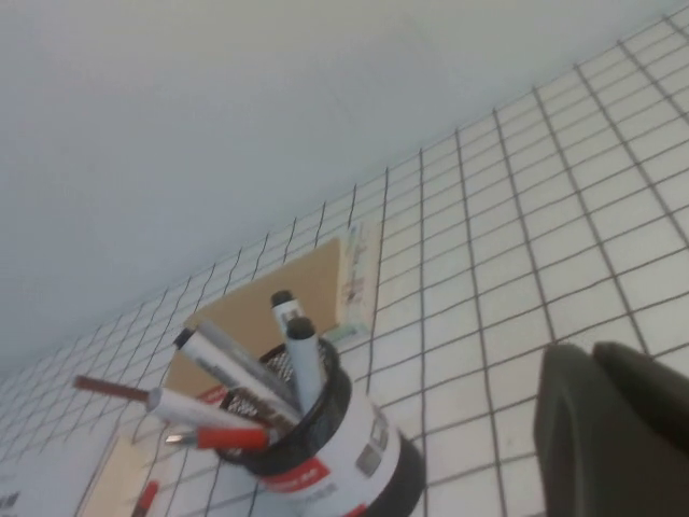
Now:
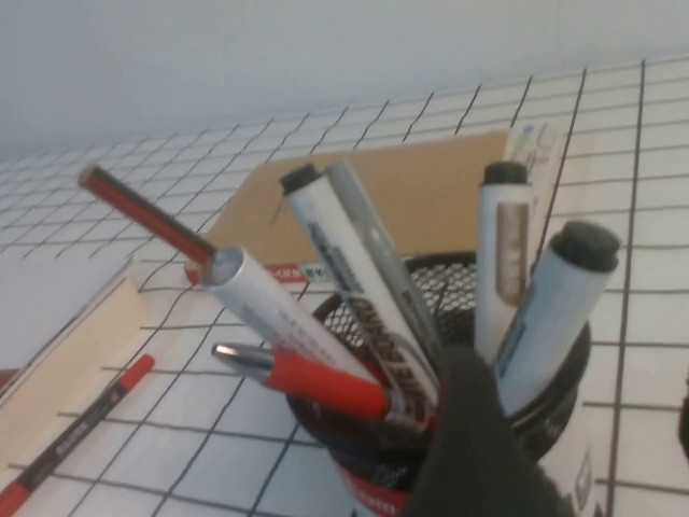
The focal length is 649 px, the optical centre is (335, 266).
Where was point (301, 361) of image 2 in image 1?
[213, 429]
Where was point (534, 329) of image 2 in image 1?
[299, 372]
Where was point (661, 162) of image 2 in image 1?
[435, 223]
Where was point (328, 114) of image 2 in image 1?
[230, 258]
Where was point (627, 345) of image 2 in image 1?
[425, 352]
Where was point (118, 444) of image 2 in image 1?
out of view
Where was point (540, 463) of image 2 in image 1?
[336, 431]
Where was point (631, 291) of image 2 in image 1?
[425, 318]
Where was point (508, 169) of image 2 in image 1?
[281, 295]
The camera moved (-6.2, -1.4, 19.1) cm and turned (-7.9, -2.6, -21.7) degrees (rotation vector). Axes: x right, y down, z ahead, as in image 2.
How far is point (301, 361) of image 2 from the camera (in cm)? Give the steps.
Match in image 1: (213, 429)
Lens distortion: small
With the camera's turn undone = (213, 429) rotated by (7.9, 2.6, 21.7) degrees = (211, 288)
Shift in x = 211 - 301 = -90 px
Pixels from centre = 211 - 335 = -124 px
Depth = (focal length * move right - pixels from centre * move ahead) / shift = (649 * (-6.2) - (-124) * 19.1) / (-90) = (-4023.8 - (-2368.4)) / (-90) = -1655.4 / (-90) = 18.4 cm
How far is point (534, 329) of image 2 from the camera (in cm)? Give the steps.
Match in image 1: (299, 372)
Lens distortion: small
With the camera's turn undone = (299, 372) rotated by (7.9, 2.6, 21.7) degrees = (309, 269)
Shift in x = 309 - 534 = -225 px
Pixels from centre = 309 - 335 = -26 px
Depth = (focal length * move right - pixels from centre * move ahead) / shift = (649 * (-6.2) - (-26) * 19.1) / (-225) = (-4023.8 - (-496.6)) / (-225) = -3527.2 / (-225) = 15.7 cm
